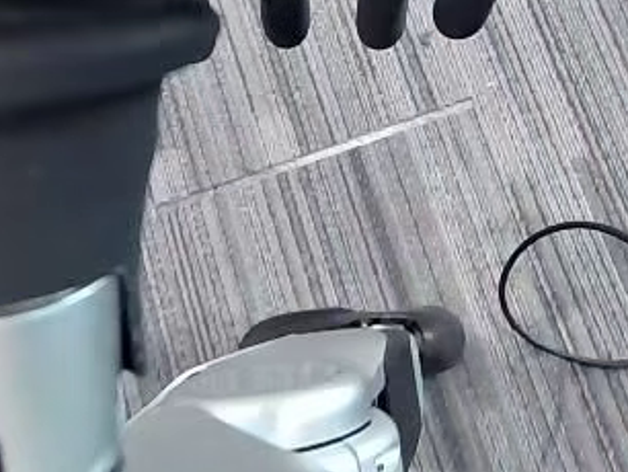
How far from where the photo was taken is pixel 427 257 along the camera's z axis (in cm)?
54.6

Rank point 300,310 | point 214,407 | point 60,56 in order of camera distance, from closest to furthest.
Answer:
point 60,56, point 214,407, point 300,310

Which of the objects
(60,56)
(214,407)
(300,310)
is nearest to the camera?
(60,56)

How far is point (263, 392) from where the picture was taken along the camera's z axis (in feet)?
0.92

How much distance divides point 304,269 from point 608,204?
0.26 metres

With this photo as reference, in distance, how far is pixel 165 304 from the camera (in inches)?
22.13

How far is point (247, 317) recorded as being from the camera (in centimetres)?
55.4

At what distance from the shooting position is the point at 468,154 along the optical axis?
0.55m

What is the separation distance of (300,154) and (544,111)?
0.716 feet

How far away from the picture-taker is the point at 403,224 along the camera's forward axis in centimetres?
55.1

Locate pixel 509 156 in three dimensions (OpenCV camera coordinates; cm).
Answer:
(17.0, -7.0, 54.9)

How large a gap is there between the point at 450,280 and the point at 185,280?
234 mm

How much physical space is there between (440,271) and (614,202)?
15.6 centimetres

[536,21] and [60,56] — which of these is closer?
[60,56]

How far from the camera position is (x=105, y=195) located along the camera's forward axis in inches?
2.29

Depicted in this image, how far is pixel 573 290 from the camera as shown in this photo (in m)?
0.53

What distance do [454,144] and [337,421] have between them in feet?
1.12

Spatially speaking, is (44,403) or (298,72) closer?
(44,403)

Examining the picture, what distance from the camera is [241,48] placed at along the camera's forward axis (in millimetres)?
586

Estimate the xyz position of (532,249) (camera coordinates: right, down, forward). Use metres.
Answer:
(0.184, 0.010, 0.539)

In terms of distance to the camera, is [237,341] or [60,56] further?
[237,341]

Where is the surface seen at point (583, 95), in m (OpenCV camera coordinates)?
(0.235, -0.124, 0.550)

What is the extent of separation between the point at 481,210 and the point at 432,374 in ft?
0.48
